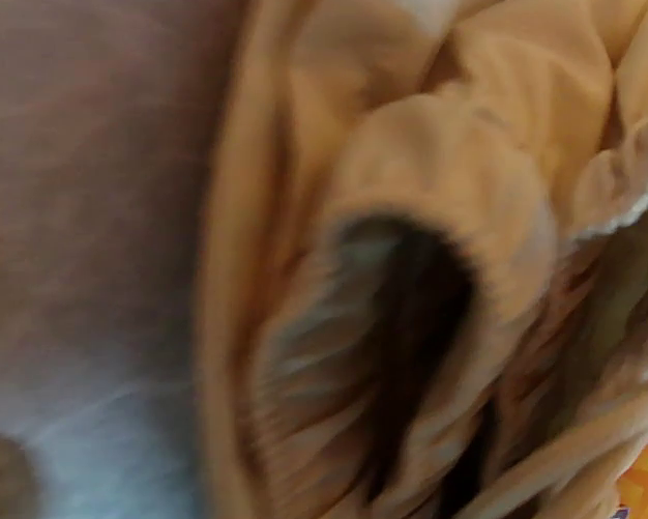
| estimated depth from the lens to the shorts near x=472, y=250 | 87 mm |
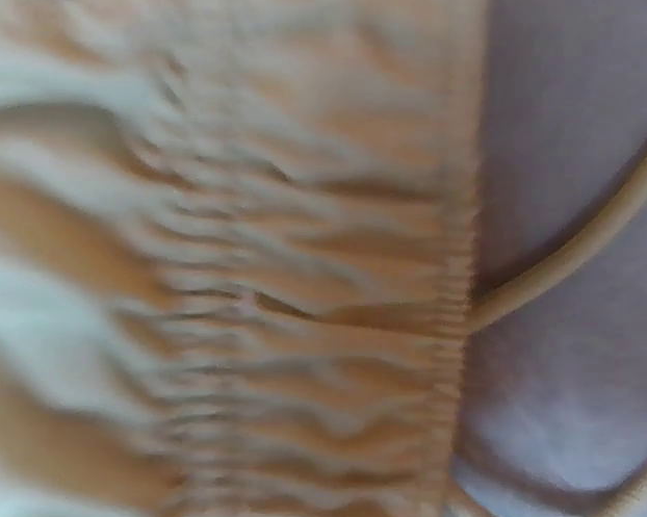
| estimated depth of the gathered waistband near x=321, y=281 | 130 mm |
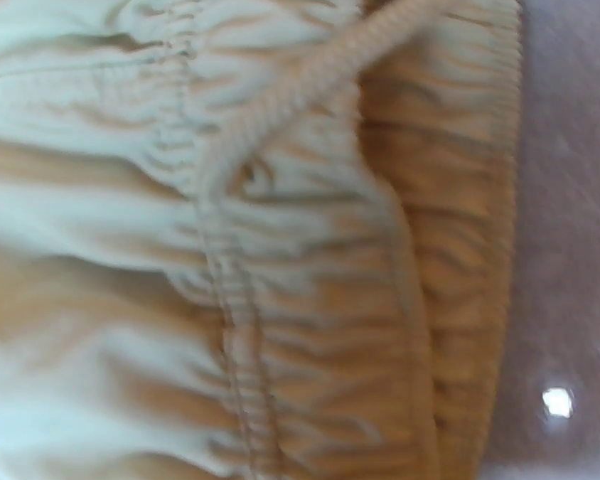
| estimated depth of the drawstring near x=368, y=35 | 86 mm |
